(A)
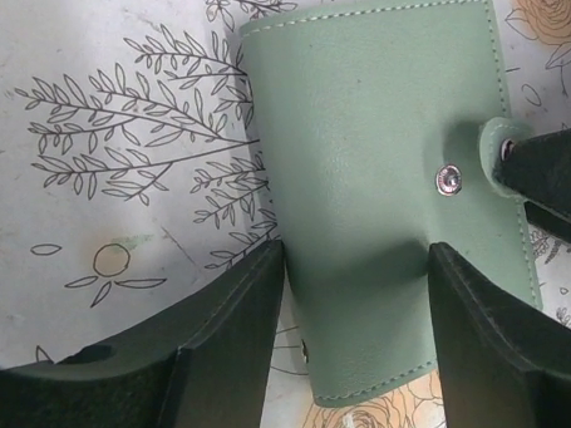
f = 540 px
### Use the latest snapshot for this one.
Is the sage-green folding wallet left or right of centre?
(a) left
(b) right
(b)

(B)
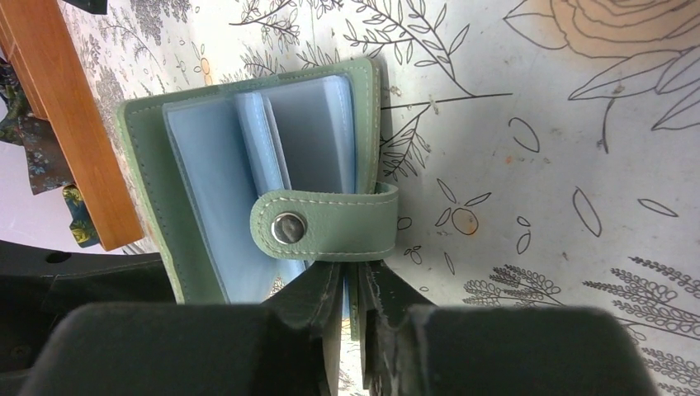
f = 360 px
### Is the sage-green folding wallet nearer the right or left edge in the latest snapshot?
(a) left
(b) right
(a)

